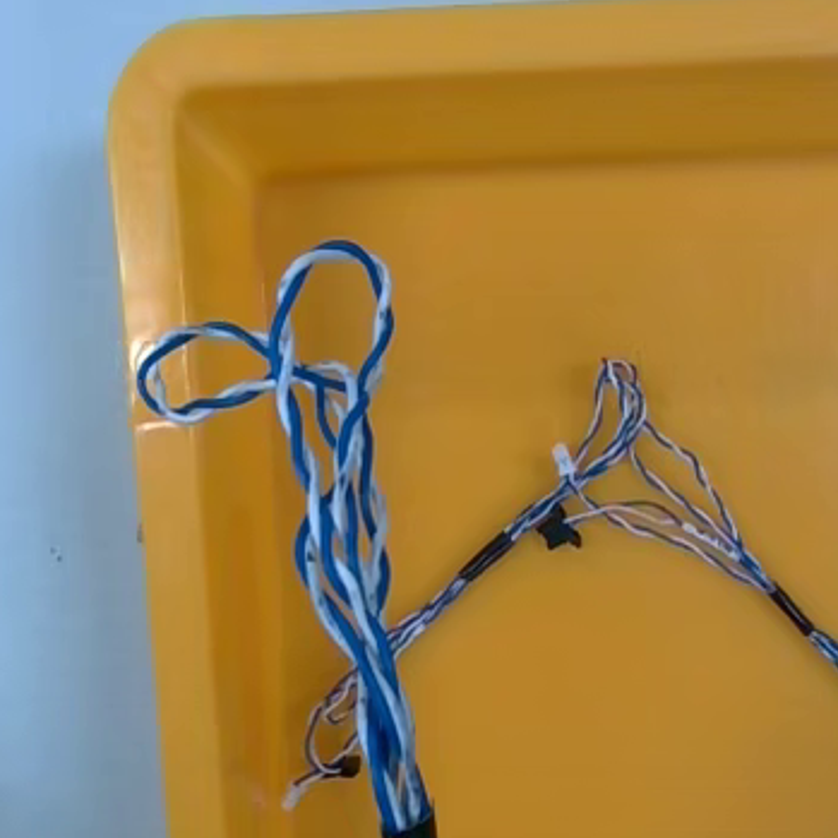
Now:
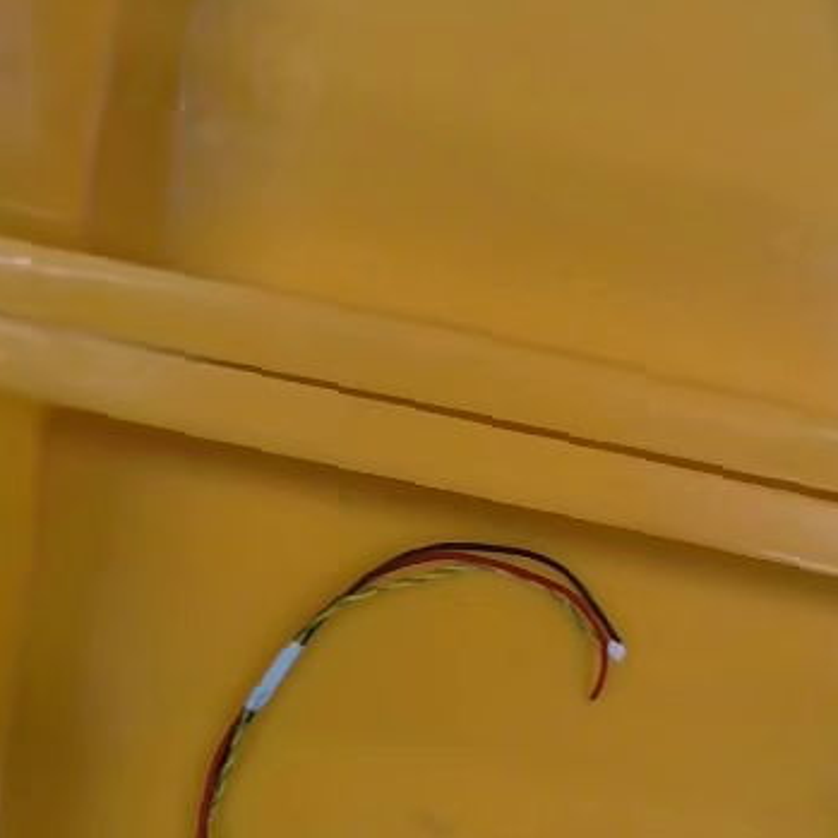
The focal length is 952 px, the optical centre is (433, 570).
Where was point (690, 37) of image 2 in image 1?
[734, 765]
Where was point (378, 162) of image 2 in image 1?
out of view
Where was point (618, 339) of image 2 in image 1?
out of view
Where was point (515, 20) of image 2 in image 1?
[595, 783]
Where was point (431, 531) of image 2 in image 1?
out of view
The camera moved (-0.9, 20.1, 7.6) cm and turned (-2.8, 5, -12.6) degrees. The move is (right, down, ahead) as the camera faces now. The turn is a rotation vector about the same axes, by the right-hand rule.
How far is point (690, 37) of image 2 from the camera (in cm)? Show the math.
In image 1: (734, 765)
Lens distortion: small
With the camera's turn undone = (734, 765) rotated by (2.8, -5, 12.6) degrees = (600, 764)
Shift in y = 764 - 37 = 727 px
Pixels from centre = 764 - 570 = 194 px
Depth = (focal length * move down - pixels from centre * move ahead) / shift = (952 * 20.1 - 194 * 7.6) / 727 = (19135.2 - 1474.4) / 727 = 17660.8 / 727 = 24.3 cm
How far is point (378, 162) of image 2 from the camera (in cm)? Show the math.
In image 1: out of view, so can't triangulate
Depth by eye: about 24.6 cm
